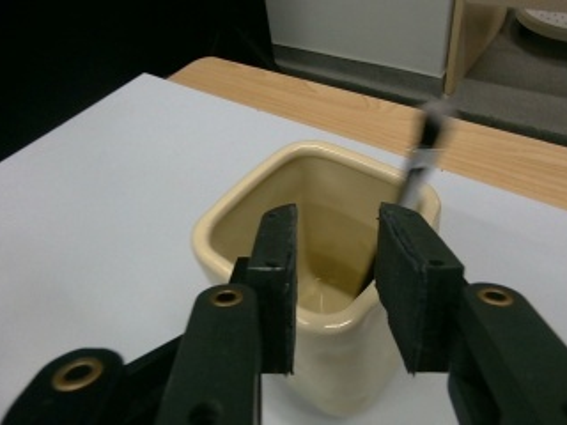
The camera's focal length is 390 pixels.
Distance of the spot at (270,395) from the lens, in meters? The spot at (270,395) sits about 0.212 meters away.
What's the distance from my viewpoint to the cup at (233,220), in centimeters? That's 17.1 centimeters.
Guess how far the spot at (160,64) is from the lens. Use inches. It's 44.9 inches away.
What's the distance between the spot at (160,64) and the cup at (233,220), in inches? Looks like 43.9 inches.
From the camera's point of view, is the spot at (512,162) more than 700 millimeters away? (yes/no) No
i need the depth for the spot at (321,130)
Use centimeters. Roughly 36.3 centimeters from the viewpoint.
